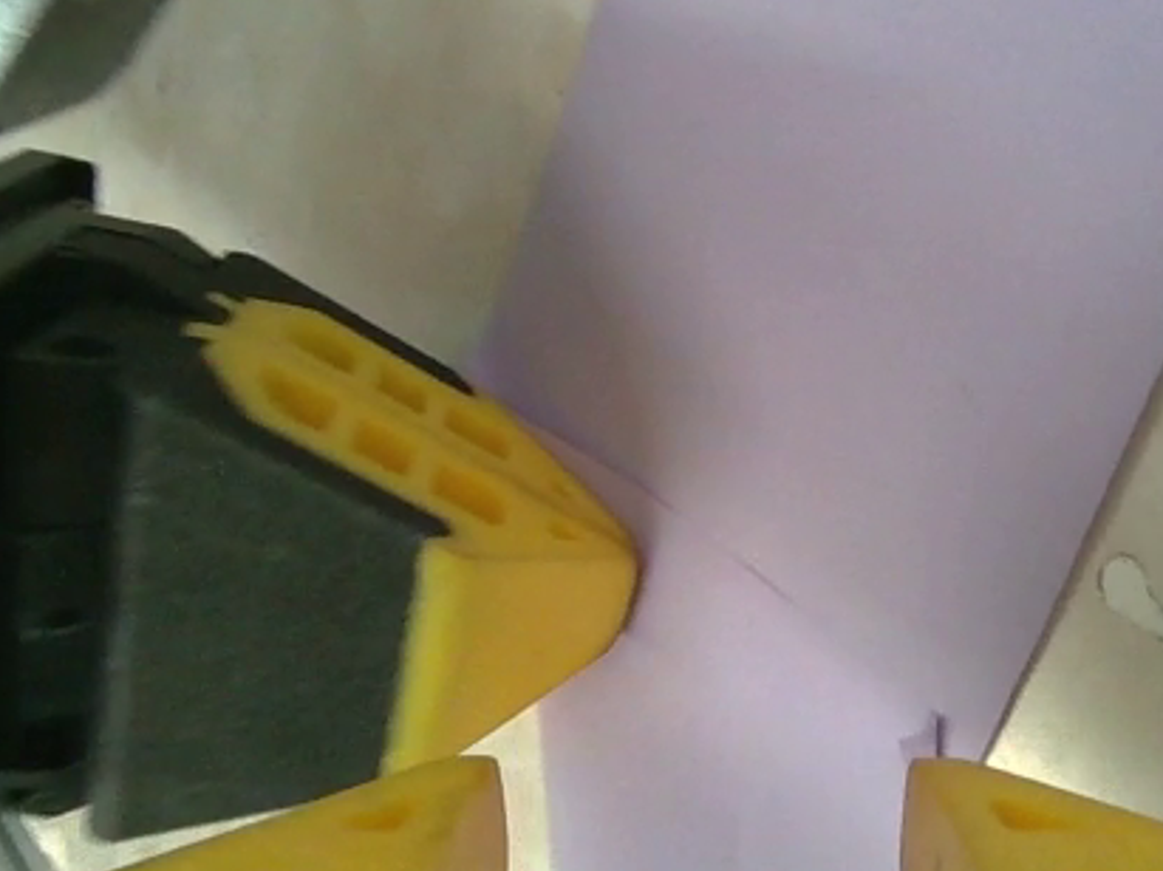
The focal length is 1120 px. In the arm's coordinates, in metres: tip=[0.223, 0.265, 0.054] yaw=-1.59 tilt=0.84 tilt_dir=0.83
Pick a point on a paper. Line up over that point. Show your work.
Paper: pixel (955, 29)
Going straight down, the gripper lands at: (954, 719)
Offset right in the image ≈ 0.002 m
Offset up in the image ≈ 0.080 m
Image right, in the arm's axes = (cos(yaw), sin(yaw)) = (cos(-1.59), sin(-1.59)) = (-0.019, -1.000)
Image up, in the arm's axes = (-sin(yaw), cos(yaw)) = (1.000, -0.019)
Move = offset right × image right + offset up × image up = 0.002 × (-0.019, -1.000) + 0.080 × (1.000, -0.019) = (0.080, -0.004) m
Target = tip + move = (0.223, 0.265) + (0.080, -0.004) = (0.303, 0.261) m
Length of the move = √(0.080² + (-0.004)²) = 0.080 m
Already lined up (within 0.02 m)? 0.080 ≥ 0.02, so no
